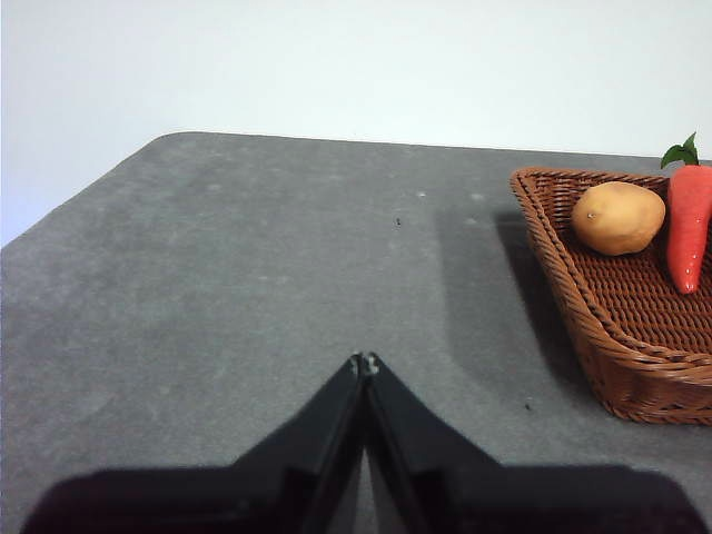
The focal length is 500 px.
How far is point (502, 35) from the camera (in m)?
0.67
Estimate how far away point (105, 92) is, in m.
0.72
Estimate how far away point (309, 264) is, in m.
0.43
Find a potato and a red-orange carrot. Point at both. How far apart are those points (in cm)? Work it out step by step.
Potato: at (620, 216), depth ≈ 40.8 cm
Red-orange carrot: at (690, 221), depth ≈ 41.8 cm
Gap in the image plane ≈ 6.3 cm
Depth gap = 41.8 − 40.8 = 1.0 cm
Straight-line distance = √(gap in the image plane² + depth gap²) = √(6.3² + 1.0²) = 6.4 cm
